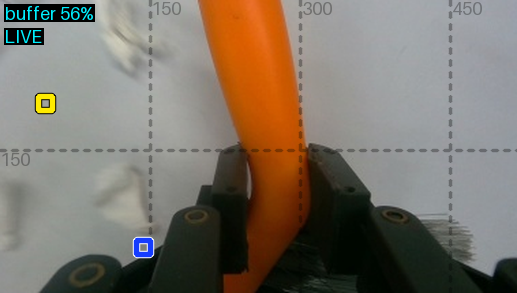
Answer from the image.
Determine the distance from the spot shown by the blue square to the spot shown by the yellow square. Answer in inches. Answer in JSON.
{"answer_in": 3.7}

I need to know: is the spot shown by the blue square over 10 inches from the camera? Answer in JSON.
{"answer": false}

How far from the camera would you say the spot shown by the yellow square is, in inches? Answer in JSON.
{"answer_in": 6.1}

